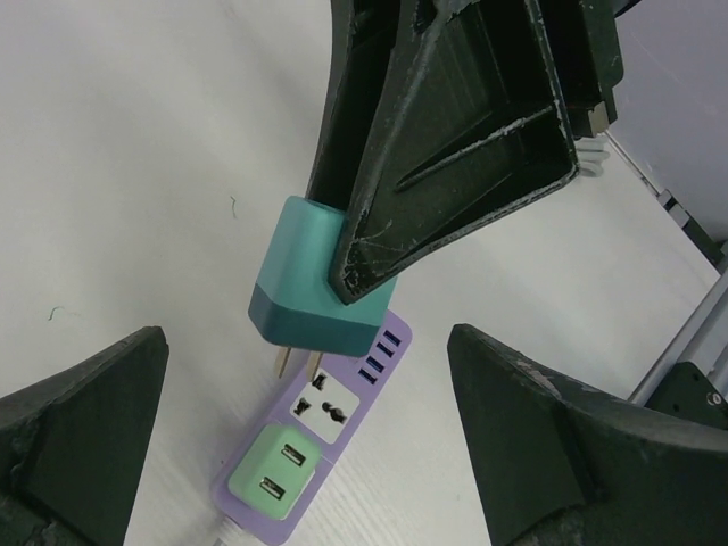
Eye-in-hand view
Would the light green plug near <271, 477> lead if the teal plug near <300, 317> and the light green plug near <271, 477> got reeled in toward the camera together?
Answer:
no
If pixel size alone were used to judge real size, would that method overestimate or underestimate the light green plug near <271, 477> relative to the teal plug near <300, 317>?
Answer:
underestimate
